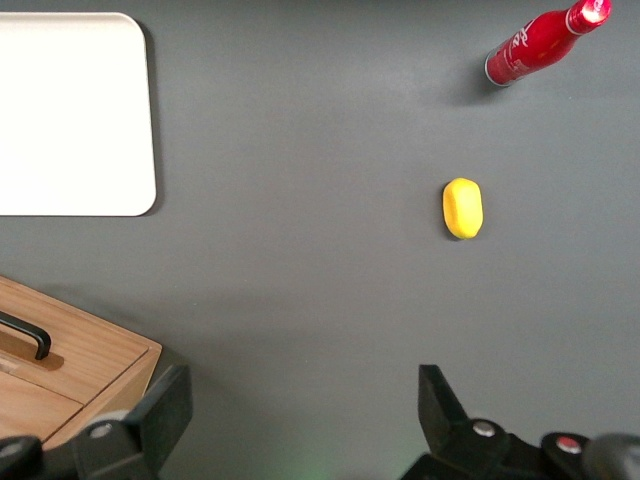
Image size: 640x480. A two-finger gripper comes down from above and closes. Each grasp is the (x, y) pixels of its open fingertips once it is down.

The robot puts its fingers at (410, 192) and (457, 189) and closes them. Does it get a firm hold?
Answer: No

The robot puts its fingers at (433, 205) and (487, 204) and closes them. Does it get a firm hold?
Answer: Yes

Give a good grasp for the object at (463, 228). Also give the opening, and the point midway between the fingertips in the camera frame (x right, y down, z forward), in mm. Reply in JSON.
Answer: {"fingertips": [[437, 211], [484, 205]], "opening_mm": 64, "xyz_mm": [183, -43, 518]}

